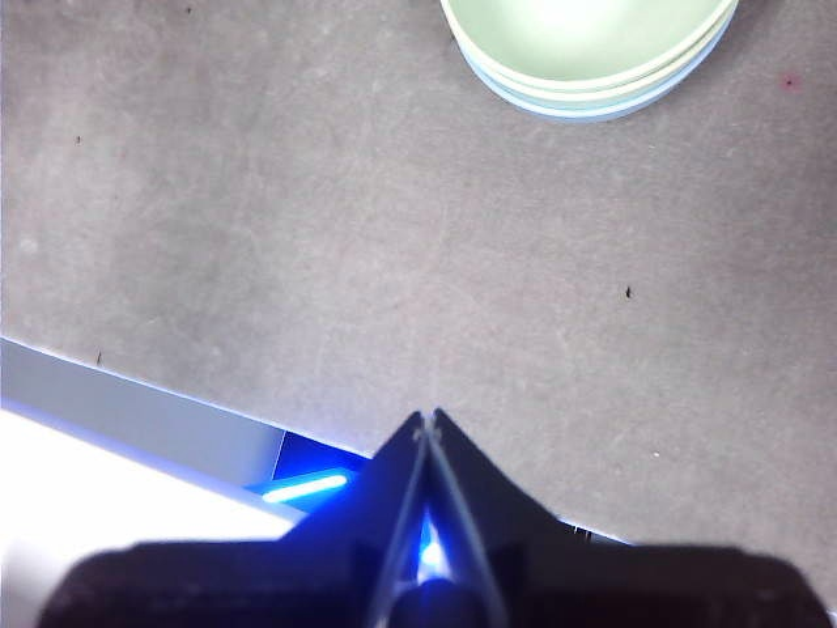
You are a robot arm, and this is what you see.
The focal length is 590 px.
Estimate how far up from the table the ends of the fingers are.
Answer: The tips are 0.205 m up.
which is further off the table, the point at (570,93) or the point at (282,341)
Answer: It's the point at (570,93).
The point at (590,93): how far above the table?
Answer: It's 0.061 m up.
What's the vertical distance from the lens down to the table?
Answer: It's 0.335 m up.
